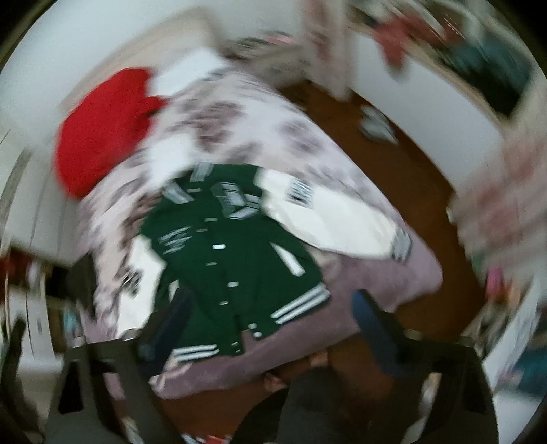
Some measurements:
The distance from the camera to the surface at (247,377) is 20.0 inches.
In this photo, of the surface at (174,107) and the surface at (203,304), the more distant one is the surface at (174,107).
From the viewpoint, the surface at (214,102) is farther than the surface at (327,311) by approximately 16.1 inches.
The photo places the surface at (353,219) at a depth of 21.6 inches.
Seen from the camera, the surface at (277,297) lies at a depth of 20.0 inches.
